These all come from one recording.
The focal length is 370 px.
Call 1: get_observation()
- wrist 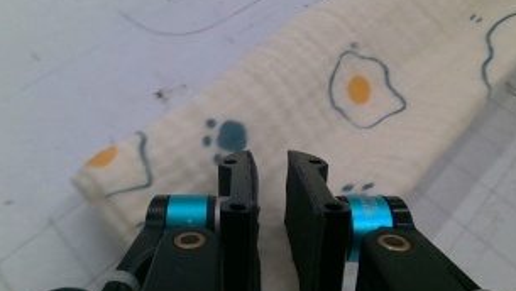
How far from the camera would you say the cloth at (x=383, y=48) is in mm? 145 millimeters.
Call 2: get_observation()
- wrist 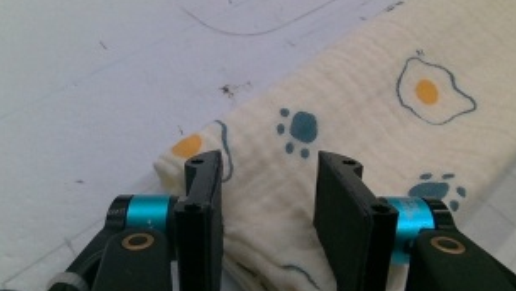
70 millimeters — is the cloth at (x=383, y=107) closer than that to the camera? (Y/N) N.
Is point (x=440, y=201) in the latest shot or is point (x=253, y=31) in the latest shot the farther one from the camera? Point (x=253, y=31) in the latest shot.
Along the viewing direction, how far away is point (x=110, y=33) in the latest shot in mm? 161 millimeters.
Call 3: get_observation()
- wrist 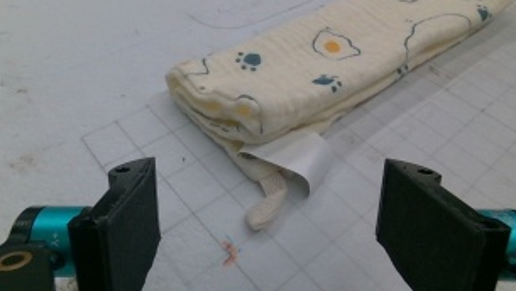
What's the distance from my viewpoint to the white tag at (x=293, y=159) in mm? 171 millimeters.
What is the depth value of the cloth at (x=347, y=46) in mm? 232 millimeters.
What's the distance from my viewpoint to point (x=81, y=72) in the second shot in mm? 146 millimeters.
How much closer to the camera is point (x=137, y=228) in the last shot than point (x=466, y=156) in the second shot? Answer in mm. 37 millimeters.
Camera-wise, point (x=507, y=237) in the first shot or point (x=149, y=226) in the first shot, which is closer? Point (x=149, y=226) in the first shot.
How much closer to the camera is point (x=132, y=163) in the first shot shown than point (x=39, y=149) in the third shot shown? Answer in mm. 68 millimeters.
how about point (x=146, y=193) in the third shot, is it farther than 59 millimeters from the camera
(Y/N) Y.
